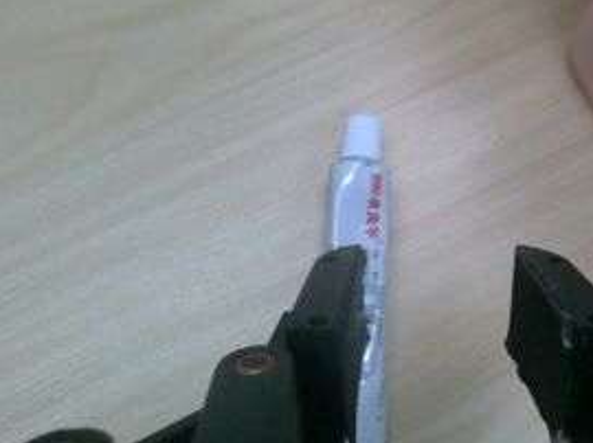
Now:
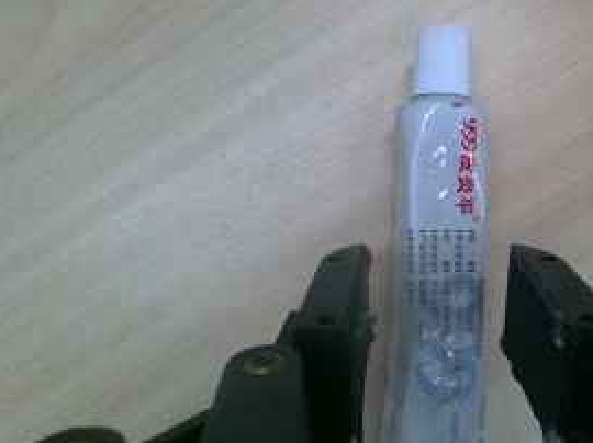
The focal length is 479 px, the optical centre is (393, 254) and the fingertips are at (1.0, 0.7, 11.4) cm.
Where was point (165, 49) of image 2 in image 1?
[169, 118]
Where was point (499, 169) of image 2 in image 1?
[400, 218]
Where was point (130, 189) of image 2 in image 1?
[126, 214]
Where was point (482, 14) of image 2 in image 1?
[395, 113]
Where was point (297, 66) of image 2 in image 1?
[263, 137]
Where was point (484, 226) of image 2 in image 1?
[386, 251]
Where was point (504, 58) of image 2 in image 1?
[408, 143]
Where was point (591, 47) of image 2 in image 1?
[471, 139]
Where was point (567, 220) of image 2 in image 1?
[453, 256]
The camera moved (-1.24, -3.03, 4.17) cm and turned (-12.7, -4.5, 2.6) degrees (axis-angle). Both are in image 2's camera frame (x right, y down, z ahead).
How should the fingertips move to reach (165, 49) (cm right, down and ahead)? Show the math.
In image 1: (169, 118)
Lens distortion: small
With the camera's turn undone = (169, 118) rotated by (12.7, 4.5, -2.6) degrees = (187, 11)
Disparity in y = 11 - 49 = -38 px
Pixels from centre = 11 - 254 = -243 px
Depth = (focal length * move down - pixels from centre * move ahead) / disparity = (479 * (-3.03) - (-243) * 4.17) / (-38) = (-1451.37 - (-1013.31)) / (-38) = -438.06 / (-38) = 11.5 cm
Right of the camera = (x - centre x) * depth / focal length = (165 - 393) * 11.5 / 479 = -5.5 cm
Down from the camera = (y - centre y) * depth / focal length = (49 - 254) * 11.5 / 479 = -4.9 cm
Offset = (right, down, depth) - fingertips = (-5.5, -4.9, 11.5) - (1.0, 0.7, 11.4) = (-6.5, -5.6, 0.1) cm
Between the fingers? no
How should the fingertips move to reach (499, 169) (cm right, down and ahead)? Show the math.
In image 1: (400, 218)
Lens distortion: small
With the camera's turn undone = (400, 218) rotated by (12.7, 4.5, -2.6) degrees = (435, 106)
Disparity in x = 435 - 499 = -64 px
Pixels from centre = 435 - 393 = 42 px
Depth = (focal length * move right - pixels from centre * move ahead) / disparity = (479 * (-1.24) - 42 * 4.17) / (-64) = (-593.96 - 175.14) / (-64) = -769.1 / (-64) = 12.0 cm
Right of the camera = (x - centre x) * depth / focal length = (499 - 393) * 12.0 / 479 = 2.7 cm
Down from the camera = (y - centre y) * depth / focal length = (169 - 254) * 12.0 / 479 = -2.1 cm
Offset = (right, down, depth) - fingertips = (2.7, -2.1, 12.0) - (1.0, 0.7, 11.4) = (1.7, -2.8, 0.6) cm
Between the fingers? no
